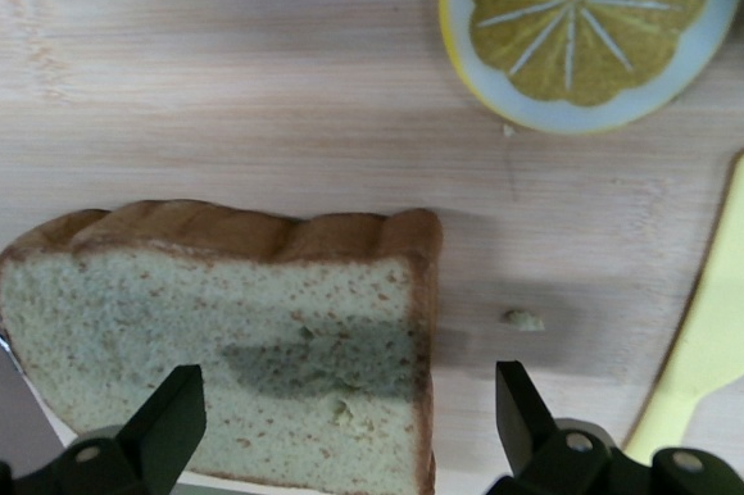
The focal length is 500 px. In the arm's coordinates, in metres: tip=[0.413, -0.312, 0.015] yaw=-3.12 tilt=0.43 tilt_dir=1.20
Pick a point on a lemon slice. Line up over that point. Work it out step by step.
Lemon slice: pixel (593, 0)
Going straight down, the gripper lands at: (351, 369)
Error right in the picture ≈ 0.056 m
Error up in the picture ≈ 0.116 m
Picture right, in the arm's axes = (cos(yaw), sin(yaw)) = (cos(-3.12), sin(-3.12)) = (-1.000, -0.022)
Picture up, in the arm's axes = (-sin(yaw), cos(yaw)) = (0.022, -1.000)
Move = error right × picture right + error up × picture up = 0.056 × (-1.000, -0.022) + 0.116 × (0.022, -1.000) = (-0.053, -0.117) m
New position = tip + move = (0.413, -0.312) + (-0.053, -0.117) = (0.360, -0.429) m
Distance to move = √((-0.053)² + (-0.117)²) = 0.128 m
Lined up before moving (within 0.02 m)? 0.128 ≥ 0.02, so no
